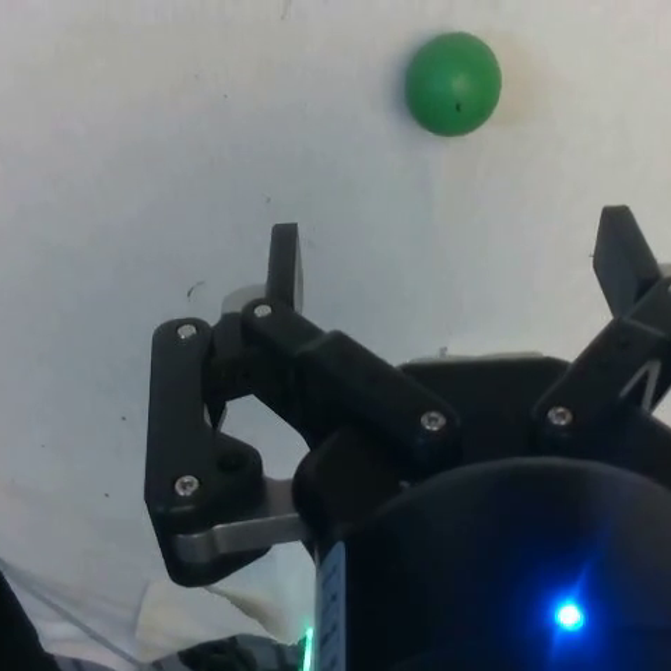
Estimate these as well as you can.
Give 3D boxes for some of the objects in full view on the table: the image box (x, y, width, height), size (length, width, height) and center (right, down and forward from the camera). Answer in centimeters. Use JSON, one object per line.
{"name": "green ball", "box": [405, 32, 97, 105], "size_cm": [4.0, 3.7, 4.2], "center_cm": [5.2, -11.7, 38.1]}

